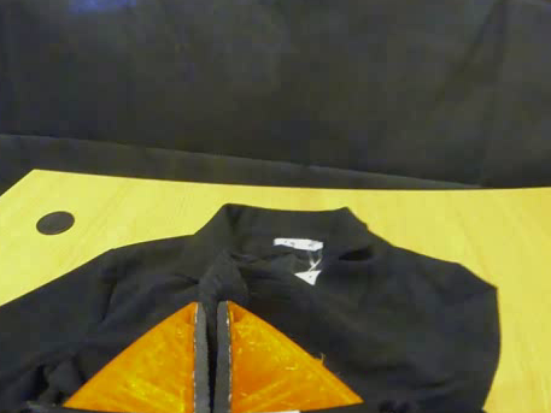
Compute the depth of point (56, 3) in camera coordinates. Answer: Around 22.0 inches
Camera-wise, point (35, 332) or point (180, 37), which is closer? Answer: Point (35, 332)
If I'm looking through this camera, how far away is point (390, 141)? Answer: Around 25.8 inches
